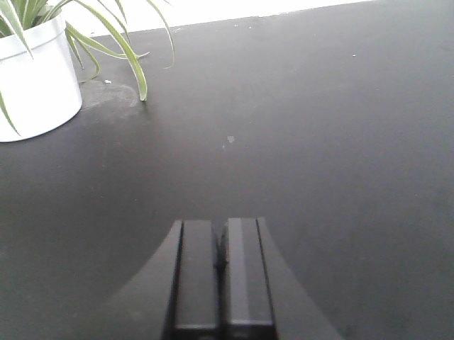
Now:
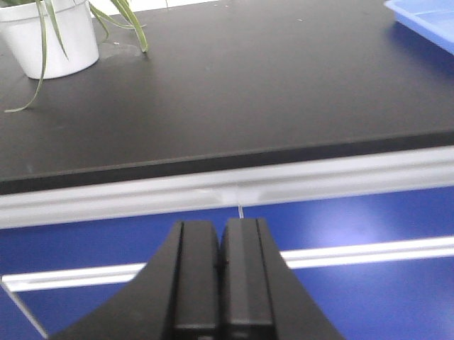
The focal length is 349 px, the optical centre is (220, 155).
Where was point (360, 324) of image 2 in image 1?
out of view
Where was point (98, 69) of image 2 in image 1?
[79, 127]
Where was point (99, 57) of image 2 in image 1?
[82, 105]
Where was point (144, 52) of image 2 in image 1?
[142, 100]
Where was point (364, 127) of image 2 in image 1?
out of view
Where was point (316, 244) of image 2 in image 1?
out of view
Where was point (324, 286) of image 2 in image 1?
out of view
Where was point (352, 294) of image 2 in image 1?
out of view
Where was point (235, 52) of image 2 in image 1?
[268, 108]
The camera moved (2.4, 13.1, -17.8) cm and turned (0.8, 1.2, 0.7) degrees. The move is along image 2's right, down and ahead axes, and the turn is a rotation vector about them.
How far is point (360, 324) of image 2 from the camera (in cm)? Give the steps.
Match in image 1: out of view, so can't triangulate
Estimated depth ≈ 63.3 cm
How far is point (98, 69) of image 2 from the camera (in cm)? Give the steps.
Match in image 1: (79, 127)
Lens distortion: small
With the camera's turn undone = (79, 127) rotated by (-0.8, -1.2, -0.7) degrees = (70, 133)
Disparity in y = 133 − 69 = 64 px
Pixels from centre = 133 − 155 = -22 px
Depth = (focal length × move down − pixels from centre × move ahead) / disparity = (349 × 13.1 − (-22) × (-17.8)) / 64 = (4571.9 − 391.6) / 64 = 4180.3 / 64 = 65.3 cm
